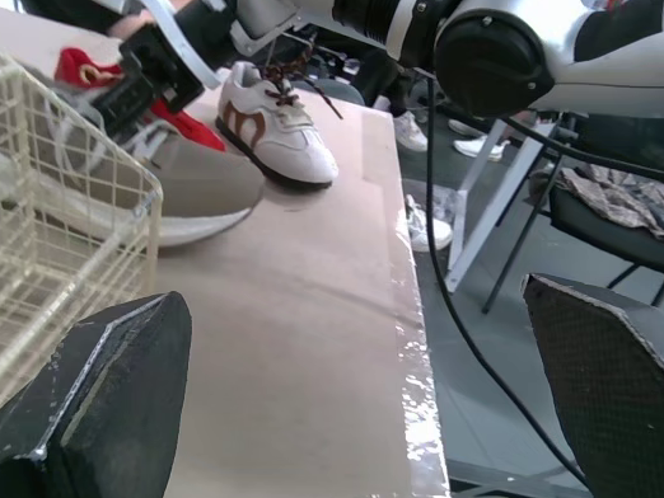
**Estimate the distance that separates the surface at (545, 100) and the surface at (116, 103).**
24.8 centimeters

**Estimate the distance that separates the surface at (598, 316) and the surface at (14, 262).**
28.7 centimeters

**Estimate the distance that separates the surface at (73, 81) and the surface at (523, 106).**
32.0 centimeters

